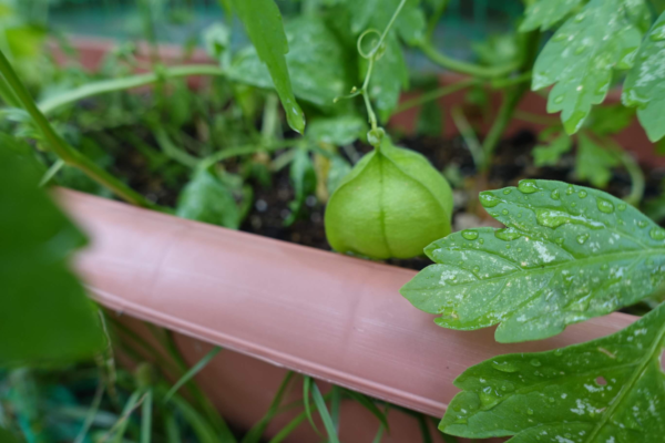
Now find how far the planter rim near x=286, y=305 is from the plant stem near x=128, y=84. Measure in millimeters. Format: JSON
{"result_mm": 110}
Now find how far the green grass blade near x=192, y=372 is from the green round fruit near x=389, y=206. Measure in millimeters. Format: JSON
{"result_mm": 69}
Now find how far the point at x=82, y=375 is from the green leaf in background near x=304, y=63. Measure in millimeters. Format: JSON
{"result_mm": 151}
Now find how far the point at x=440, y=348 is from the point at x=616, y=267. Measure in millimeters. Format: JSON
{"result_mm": 38}
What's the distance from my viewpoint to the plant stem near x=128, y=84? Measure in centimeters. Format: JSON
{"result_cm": 18.8}
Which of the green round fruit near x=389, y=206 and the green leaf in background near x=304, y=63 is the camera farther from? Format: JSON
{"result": "green leaf in background"}
